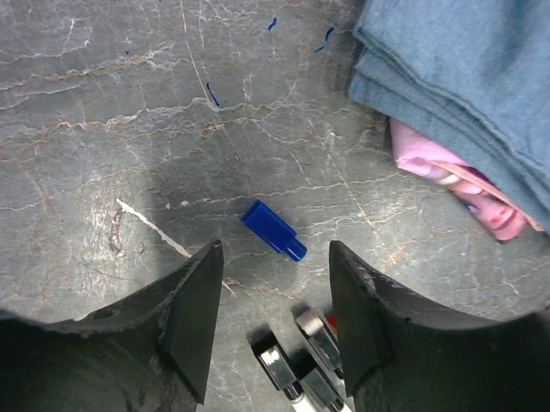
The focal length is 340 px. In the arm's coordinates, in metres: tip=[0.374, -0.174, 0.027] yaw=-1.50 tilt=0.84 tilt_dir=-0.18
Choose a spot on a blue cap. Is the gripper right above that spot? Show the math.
Blue cap: pixel (260, 219)
Spot straight below the gripper: (273, 247)
Offset right in the image: about -0.006 m
Offset up in the image: about 0.013 m
Image right, in the arm's axes = (cos(yaw), sin(yaw)) = (cos(-1.50), sin(-1.50)) = (0.071, -0.997)
Image up, in the arm's axes = (-sin(yaw), cos(yaw)) = (0.997, 0.071)
Move = offset right * image right + offset up * image up = -0.006 * (0.071, -0.997) + 0.013 * (0.997, 0.071) = (0.013, 0.007) m
New position = tip + move = (0.374, -0.174) + (0.013, 0.007) = (0.387, -0.167) m
Distance to move = sqrt(0.013^2 + 0.007^2) = 0.015 m
Lined up (within 0.02 m)? 0.015 < 0.02, so yes
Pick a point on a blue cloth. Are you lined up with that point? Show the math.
Blue cloth: pixel (457, 69)
Spot straight below the gripper: (273, 247)
Offset right in the image: about 0.072 m
Offset up in the image: about 0.076 m
Image right, in the arm's axes = (cos(yaw), sin(yaw)) = (cos(-1.50), sin(-1.50)) = (0.071, -0.997)
Image up, in the arm's axes = (-sin(yaw), cos(yaw)) = (0.997, 0.071)
Move = offset right * image right + offset up * image up = 0.072 * (0.071, -0.997) + 0.076 * (0.997, 0.071) = (0.081, -0.066) m
New position = tip + move = (0.374, -0.174) + (0.081, -0.066) = (0.455, -0.240) m
Distance to move = sqrt(0.081^2 + (-0.066)^2) = 0.104 m
Lined up (within 0.02 m)? 0.104 >= 0.02, so no
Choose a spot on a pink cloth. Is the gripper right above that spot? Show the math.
Pink cloth: pixel (417, 154)
Spot straight below the gripper: (273, 247)
Offset right in the image: about 0.065 m
Offset up in the image: about 0.041 m
Image right, in the arm's axes = (cos(yaw), sin(yaw)) = (cos(-1.50), sin(-1.50)) = (0.071, -0.997)
Image up, in the arm's axes = (-sin(yaw), cos(yaw)) = (0.997, 0.071)
Move = offset right * image right + offset up * image up = 0.065 * (0.071, -0.997) + 0.041 * (0.997, 0.071) = (0.045, -0.062) m
New position = tip + move = (0.374, -0.174) + (0.045, -0.062) = (0.419, -0.236) m
Distance to move = sqrt(0.045^2 + (-0.062)^2) = 0.077 m
Lined up (within 0.02 m)? 0.077 >= 0.02, so no
